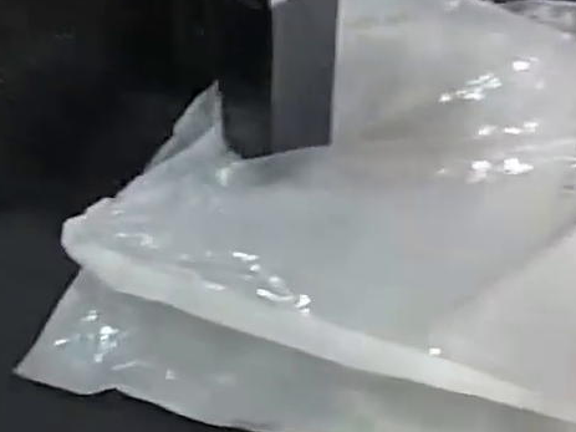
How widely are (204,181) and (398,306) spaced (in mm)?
148

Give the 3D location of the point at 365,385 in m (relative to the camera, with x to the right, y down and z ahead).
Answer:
(0.036, 0.079, 0.387)

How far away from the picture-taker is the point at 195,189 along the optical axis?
0.470 meters

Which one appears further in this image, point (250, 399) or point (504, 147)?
point (504, 147)

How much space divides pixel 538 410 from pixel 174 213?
21.3 cm

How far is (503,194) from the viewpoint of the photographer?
1.380 ft

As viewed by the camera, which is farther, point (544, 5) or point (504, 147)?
point (544, 5)

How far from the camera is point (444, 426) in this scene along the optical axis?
1.226 feet

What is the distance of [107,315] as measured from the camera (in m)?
0.417

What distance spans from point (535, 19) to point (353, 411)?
272 millimetres

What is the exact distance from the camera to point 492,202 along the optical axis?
419mm

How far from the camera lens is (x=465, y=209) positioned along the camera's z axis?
419mm

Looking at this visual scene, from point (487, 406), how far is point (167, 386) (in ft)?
0.480

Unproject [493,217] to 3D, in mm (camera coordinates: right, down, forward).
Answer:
(101, 1, 410)

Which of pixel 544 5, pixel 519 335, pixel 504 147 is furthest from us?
pixel 544 5

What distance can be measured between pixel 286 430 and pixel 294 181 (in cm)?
14.2

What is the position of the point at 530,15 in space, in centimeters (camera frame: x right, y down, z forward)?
(14.9, -12.3, 50.9)

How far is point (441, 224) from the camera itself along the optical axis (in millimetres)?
413

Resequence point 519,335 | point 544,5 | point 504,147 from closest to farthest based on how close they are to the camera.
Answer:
point 519,335, point 504,147, point 544,5

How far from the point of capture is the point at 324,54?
1.485 feet

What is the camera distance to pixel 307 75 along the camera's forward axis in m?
0.450

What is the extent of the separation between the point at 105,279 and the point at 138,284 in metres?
0.018
